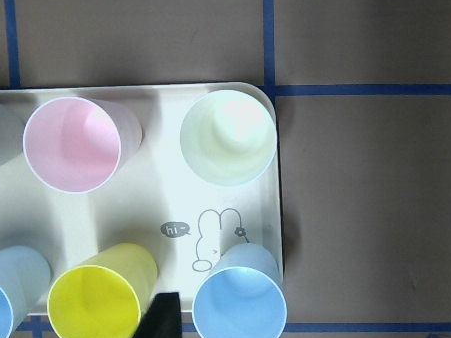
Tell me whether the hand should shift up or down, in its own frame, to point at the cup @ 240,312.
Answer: Down.
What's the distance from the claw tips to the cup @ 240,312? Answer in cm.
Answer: 29.5 centimeters.
